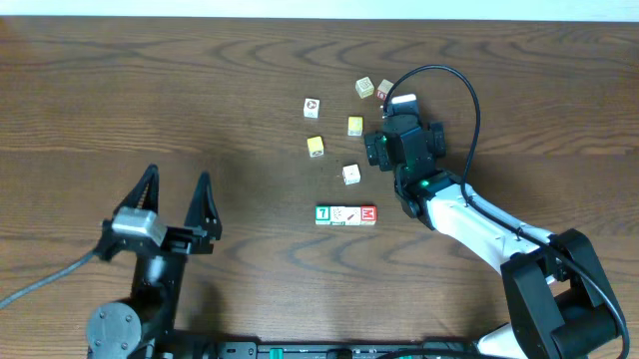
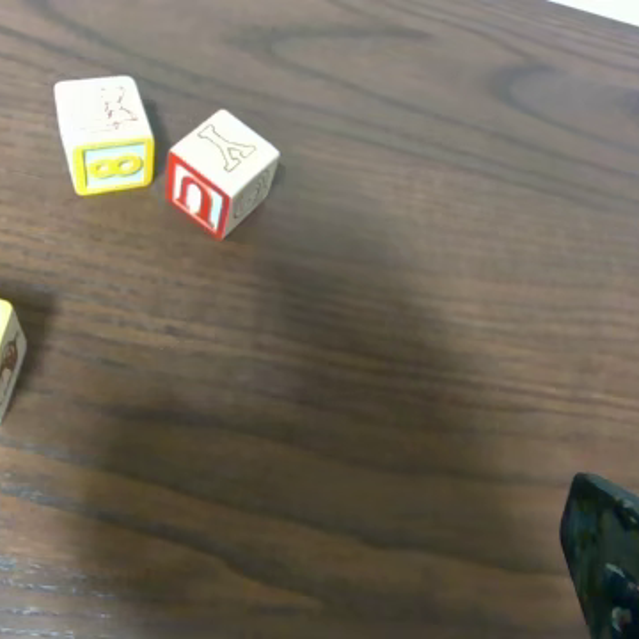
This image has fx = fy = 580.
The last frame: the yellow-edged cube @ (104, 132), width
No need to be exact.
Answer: Roughly 3 cm
